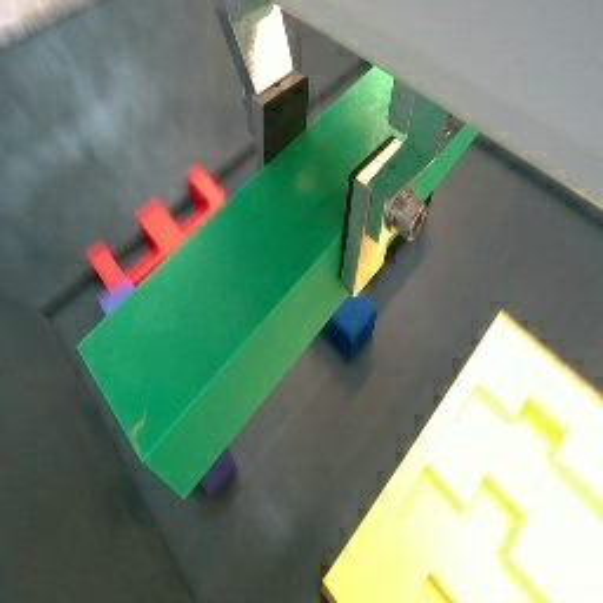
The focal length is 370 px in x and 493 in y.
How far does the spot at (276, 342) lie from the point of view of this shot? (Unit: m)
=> 0.121 m
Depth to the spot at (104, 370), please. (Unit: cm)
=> 10.4 cm
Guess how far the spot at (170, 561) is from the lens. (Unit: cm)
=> 29.5 cm
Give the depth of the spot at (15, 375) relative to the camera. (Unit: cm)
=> 32.7 cm
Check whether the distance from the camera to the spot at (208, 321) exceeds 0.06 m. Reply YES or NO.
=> YES
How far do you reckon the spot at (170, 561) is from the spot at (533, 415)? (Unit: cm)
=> 30.5 cm
